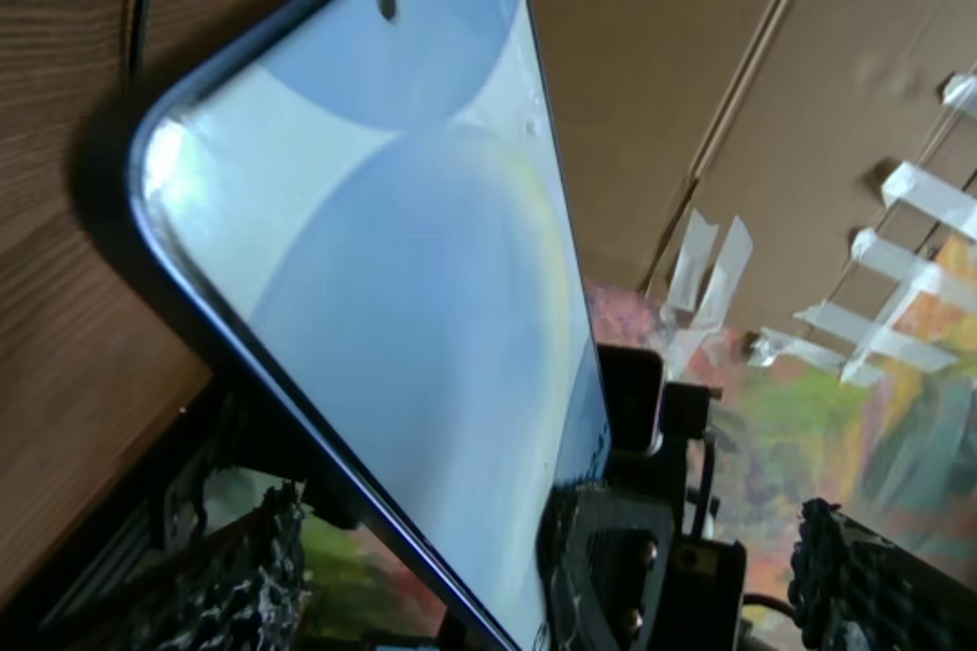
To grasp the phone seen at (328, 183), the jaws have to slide left.
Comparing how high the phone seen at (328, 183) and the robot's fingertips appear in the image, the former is higher.
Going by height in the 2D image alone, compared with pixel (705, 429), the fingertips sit lower.
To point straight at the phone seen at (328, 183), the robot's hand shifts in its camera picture up.
